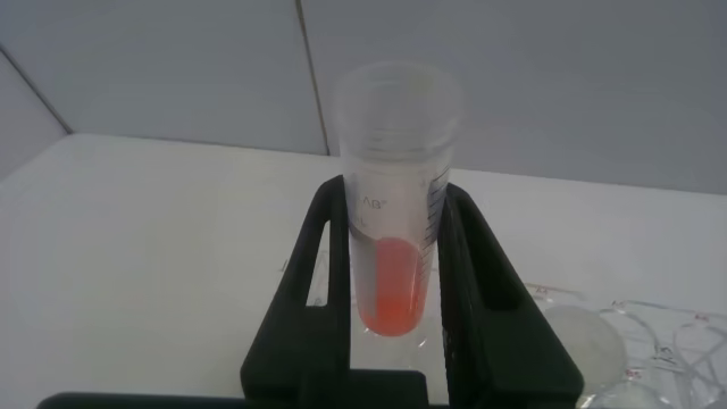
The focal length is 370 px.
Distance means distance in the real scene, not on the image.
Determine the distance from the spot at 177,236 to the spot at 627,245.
They're about 39.5 centimeters apart.

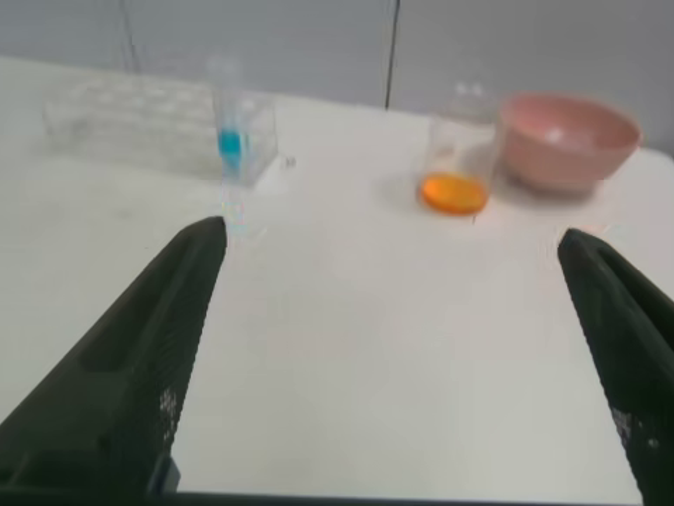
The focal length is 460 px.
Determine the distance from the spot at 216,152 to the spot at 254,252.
They're about 16.6 centimeters apart.

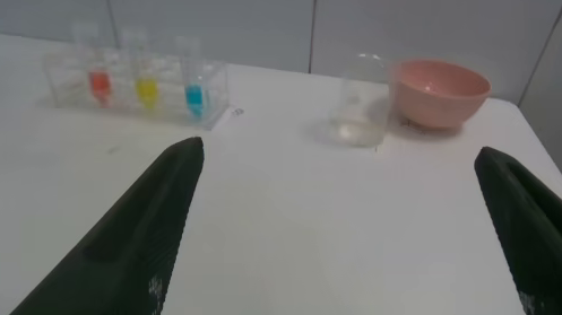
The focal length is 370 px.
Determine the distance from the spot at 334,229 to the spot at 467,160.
They're about 23.6 centimeters apart.

